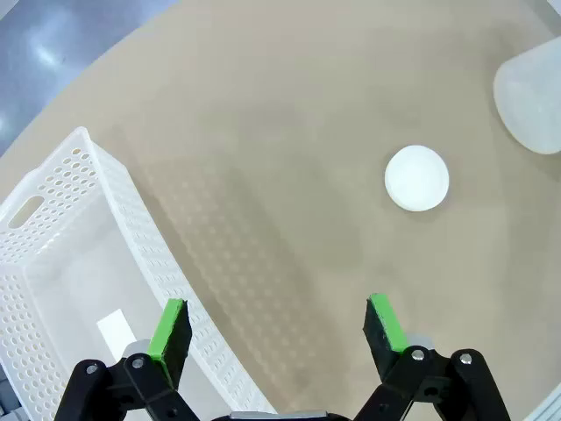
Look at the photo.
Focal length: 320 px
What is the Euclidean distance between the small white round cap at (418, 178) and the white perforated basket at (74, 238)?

about 325 millimeters

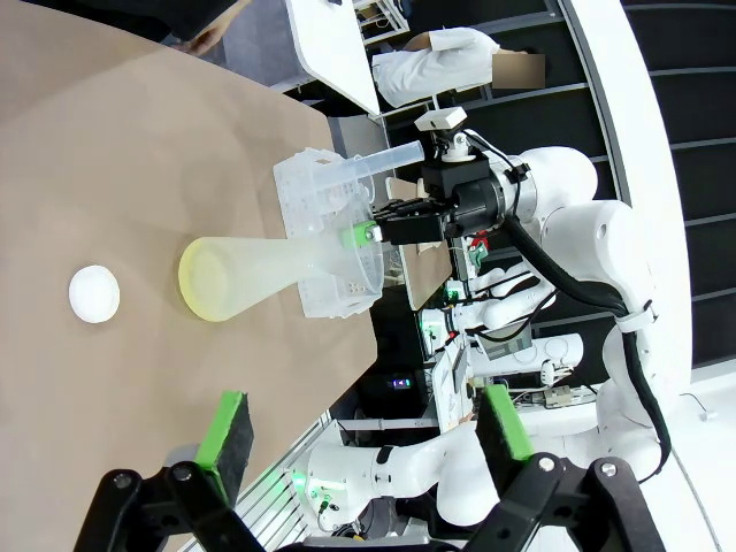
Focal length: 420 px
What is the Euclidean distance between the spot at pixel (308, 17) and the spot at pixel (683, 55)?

about 4744 millimeters

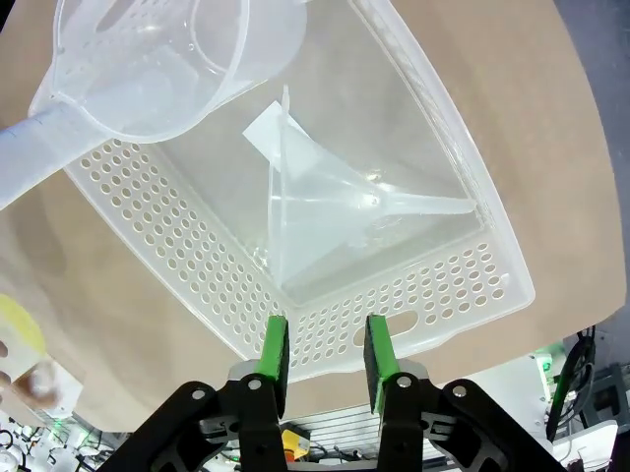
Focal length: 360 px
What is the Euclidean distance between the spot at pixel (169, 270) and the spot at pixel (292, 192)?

about 108 millimeters

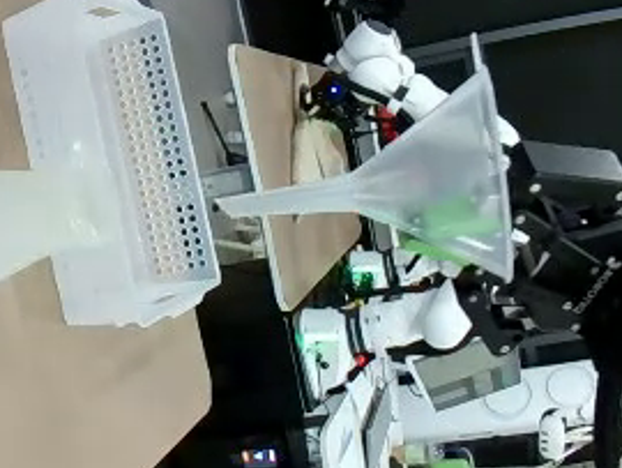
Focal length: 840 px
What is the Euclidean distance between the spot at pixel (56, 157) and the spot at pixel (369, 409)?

about 1751 millimeters

